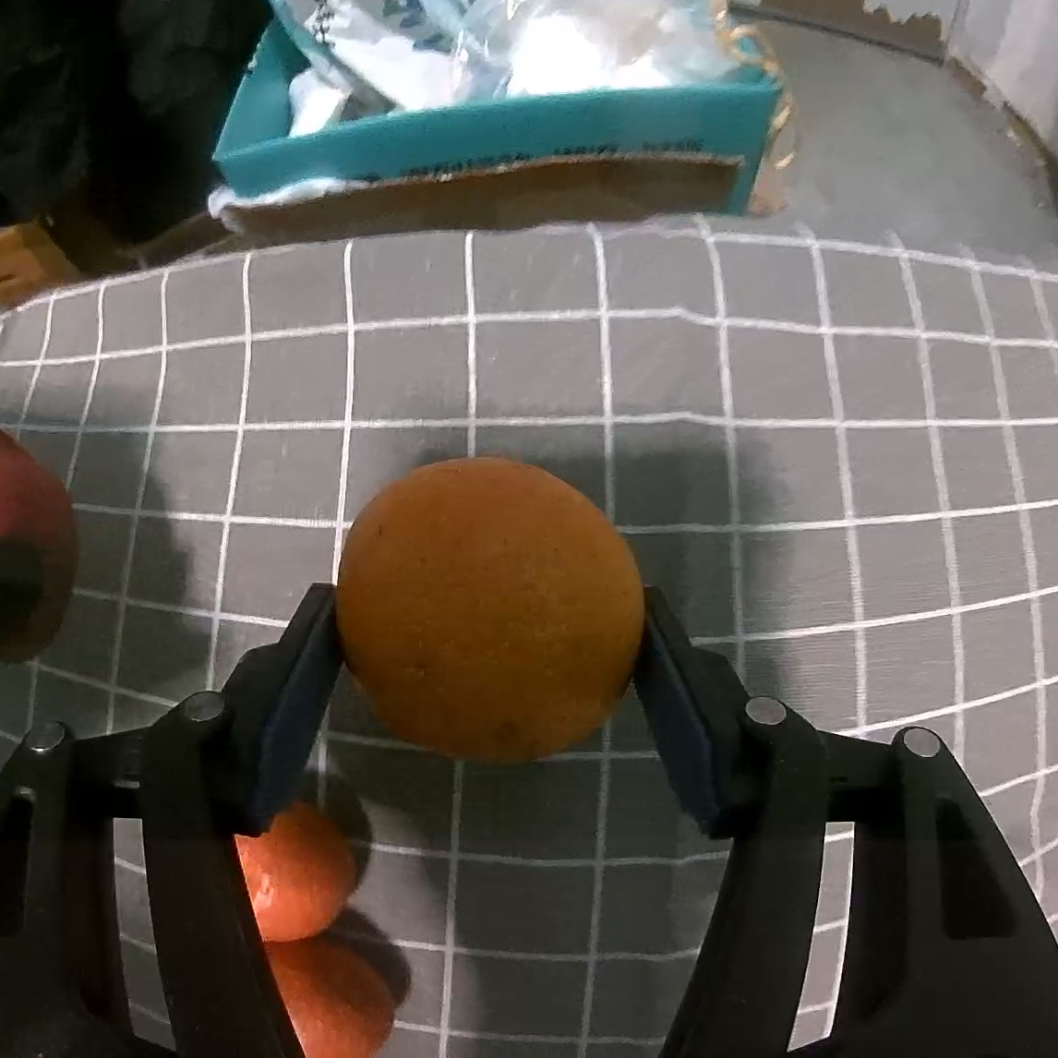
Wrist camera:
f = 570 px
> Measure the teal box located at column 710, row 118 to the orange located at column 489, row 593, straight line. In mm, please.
315
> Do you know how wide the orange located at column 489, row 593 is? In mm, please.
56
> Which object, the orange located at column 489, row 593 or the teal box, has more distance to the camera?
teal box
